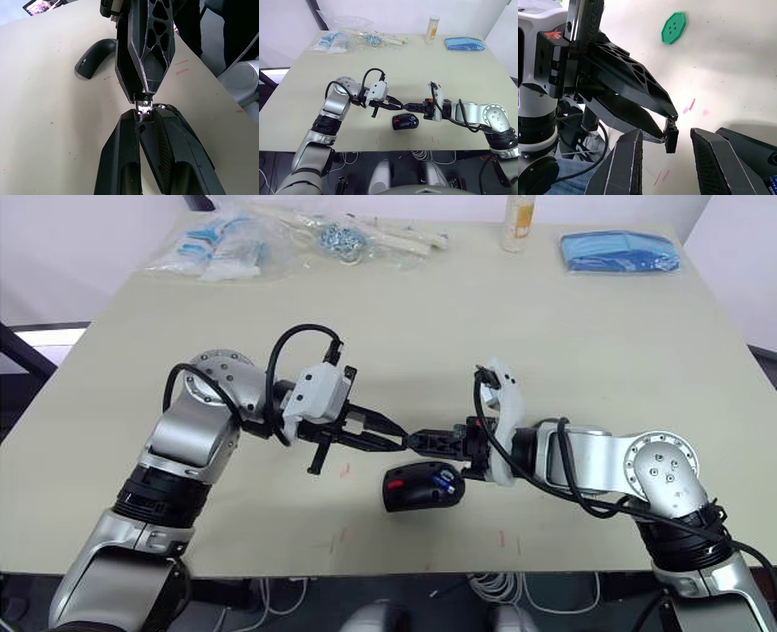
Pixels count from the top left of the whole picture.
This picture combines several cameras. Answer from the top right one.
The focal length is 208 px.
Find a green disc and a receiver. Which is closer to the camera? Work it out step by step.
Green disc: pixel (673, 28), depth ≈ 28.8 cm
Receiver: pixel (671, 139), depth ≈ 10.7 cm
Comparison: 10.7 < 28.8
Answer: receiver
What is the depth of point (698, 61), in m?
0.246
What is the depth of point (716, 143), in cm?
7.6
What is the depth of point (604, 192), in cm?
6.0
